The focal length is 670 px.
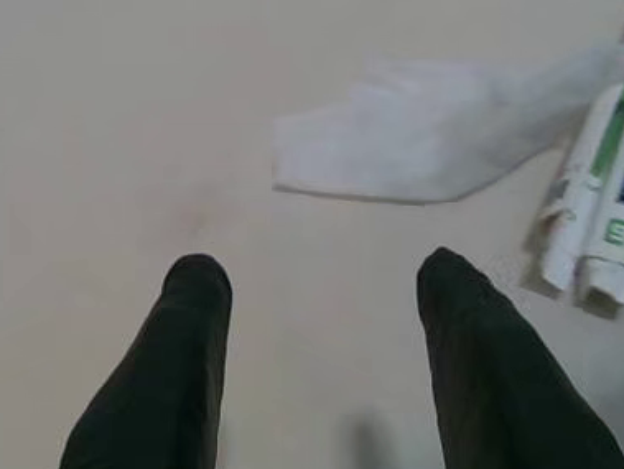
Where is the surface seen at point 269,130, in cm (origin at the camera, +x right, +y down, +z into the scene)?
(-1.6, -3.9, 24.8)

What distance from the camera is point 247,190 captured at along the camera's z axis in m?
0.232

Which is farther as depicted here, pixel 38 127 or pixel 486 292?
pixel 38 127

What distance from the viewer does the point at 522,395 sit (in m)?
0.074

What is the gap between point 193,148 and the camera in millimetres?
246

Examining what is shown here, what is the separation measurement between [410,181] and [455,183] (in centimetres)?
1.5

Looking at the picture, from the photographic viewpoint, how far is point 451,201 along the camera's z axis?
0.224 metres

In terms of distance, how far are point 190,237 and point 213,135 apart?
0.047m

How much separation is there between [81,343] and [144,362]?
13.7cm

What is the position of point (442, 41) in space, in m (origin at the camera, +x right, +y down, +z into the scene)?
(0.053, -0.078, 0.271)

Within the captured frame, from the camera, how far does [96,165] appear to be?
244mm

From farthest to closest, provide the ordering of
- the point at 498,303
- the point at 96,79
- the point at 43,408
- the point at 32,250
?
the point at 96,79 → the point at 32,250 → the point at 43,408 → the point at 498,303

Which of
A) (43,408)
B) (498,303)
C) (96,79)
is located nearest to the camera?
(498,303)

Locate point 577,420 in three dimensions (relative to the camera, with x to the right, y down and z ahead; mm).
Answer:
(27, 19, 72)

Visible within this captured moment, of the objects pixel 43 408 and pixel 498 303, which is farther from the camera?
pixel 43 408

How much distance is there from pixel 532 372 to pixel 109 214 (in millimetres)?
181

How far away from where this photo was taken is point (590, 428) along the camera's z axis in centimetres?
7.1

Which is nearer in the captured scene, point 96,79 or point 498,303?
point 498,303

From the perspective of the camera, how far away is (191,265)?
4.04 inches

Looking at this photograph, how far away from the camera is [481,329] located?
0.279ft

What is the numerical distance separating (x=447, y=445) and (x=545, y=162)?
15.7 centimetres

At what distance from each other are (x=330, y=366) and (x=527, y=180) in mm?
92

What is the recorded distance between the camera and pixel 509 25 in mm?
275
